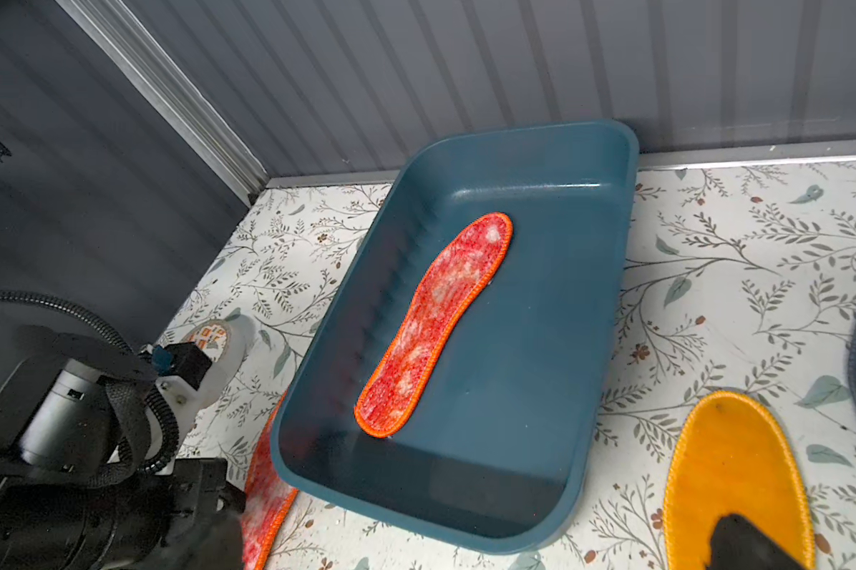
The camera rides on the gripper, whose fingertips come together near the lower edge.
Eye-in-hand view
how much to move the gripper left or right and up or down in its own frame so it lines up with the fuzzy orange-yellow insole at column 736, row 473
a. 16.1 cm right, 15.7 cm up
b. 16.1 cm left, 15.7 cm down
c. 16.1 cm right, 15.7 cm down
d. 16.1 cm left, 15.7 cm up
c.
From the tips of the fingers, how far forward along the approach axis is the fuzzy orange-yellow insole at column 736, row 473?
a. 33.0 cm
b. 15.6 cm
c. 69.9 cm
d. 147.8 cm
b.
